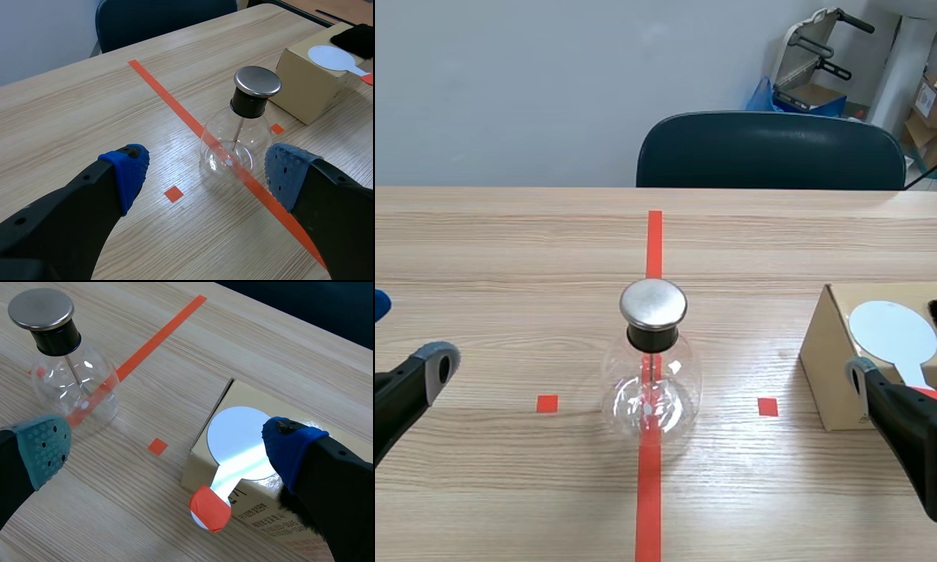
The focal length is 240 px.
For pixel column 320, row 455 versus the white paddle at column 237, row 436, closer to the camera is pixel column 320, row 455.
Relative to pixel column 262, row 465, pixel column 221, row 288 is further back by 31.8 cm.
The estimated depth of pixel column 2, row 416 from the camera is 31.9 cm.
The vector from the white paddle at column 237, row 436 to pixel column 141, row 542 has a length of 15.5 cm.
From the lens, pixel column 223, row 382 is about 37.0 cm away.
